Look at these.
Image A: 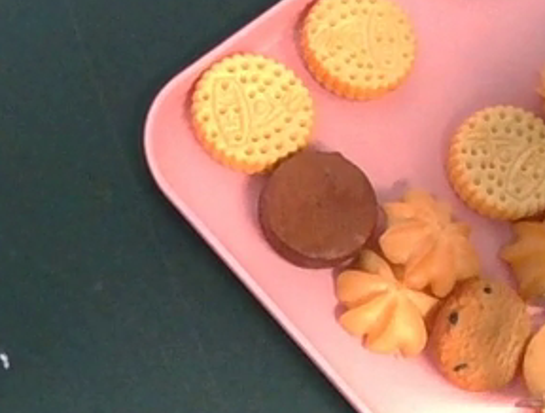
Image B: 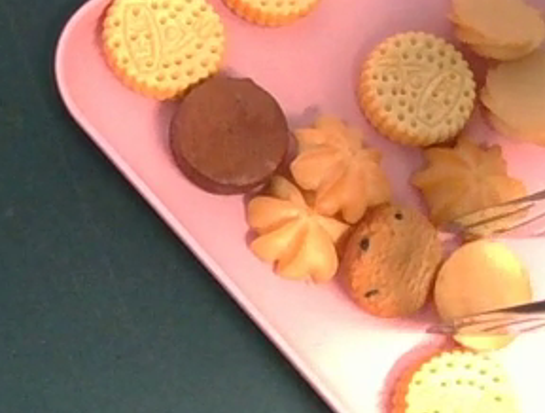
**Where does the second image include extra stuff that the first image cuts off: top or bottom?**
bottom

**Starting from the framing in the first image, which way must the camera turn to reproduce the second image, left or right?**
right

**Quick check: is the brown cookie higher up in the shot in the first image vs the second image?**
no

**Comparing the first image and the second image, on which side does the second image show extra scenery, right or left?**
right

